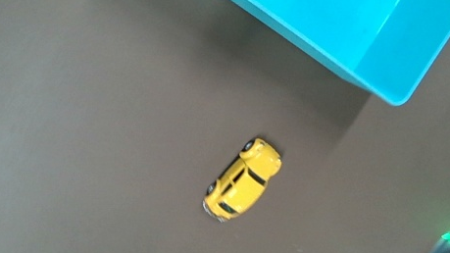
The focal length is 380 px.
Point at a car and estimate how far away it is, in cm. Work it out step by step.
Pixel: (238, 187)
Endpoints: (212, 216), (273, 147)
Apparent span = √((273 - 212)² + (216 - 147)²) = 92 px
Physical span ≈ 11.3 cm
Depth = focal length × physical span / apparent span = 380 × 11.3 / 92 = 46.7 cm
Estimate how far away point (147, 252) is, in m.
0.473
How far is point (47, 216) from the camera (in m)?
0.431
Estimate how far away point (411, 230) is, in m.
0.557
